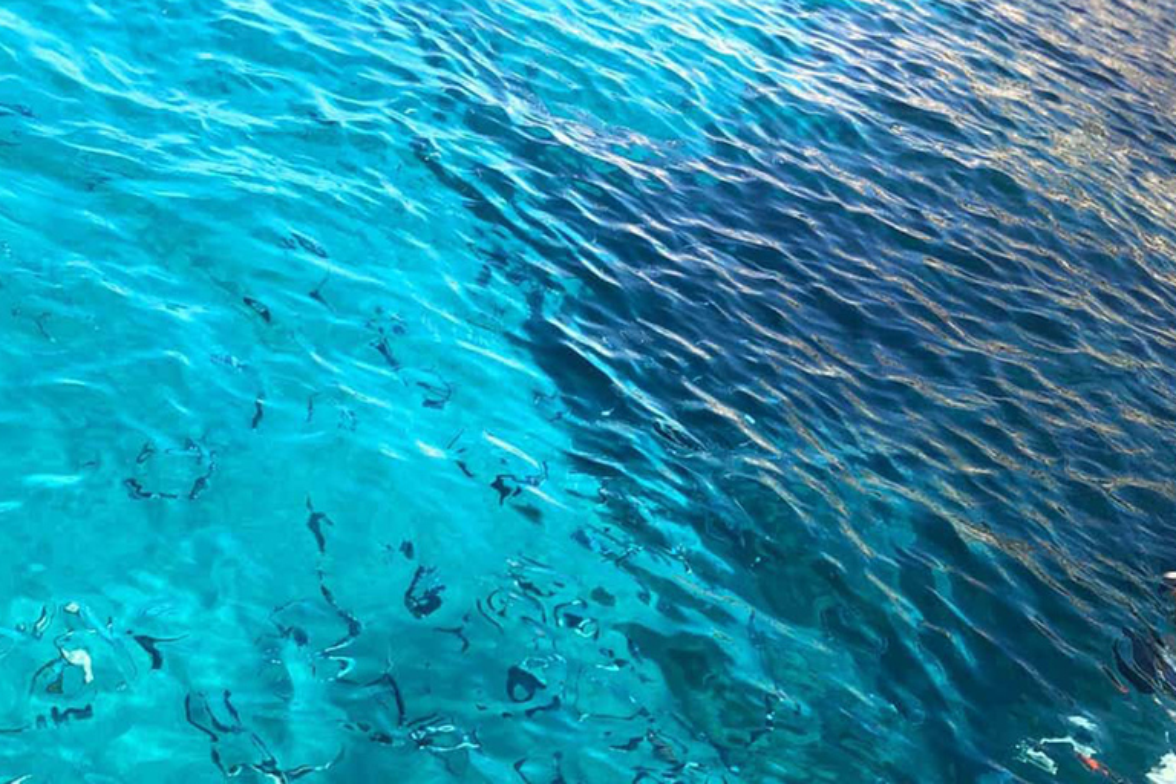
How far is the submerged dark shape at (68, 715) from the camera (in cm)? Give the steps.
Edges: (36, 718), (93, 711)
True span ≈ 35.4 cm
Span in the image = √((93 - 36)² + (718 - 711)²) = 57 px
Focal length ≈ 1050 px
Depth = focal length × true span / span in the image = 1050 × 35.4 / 57 = 652.1 cm
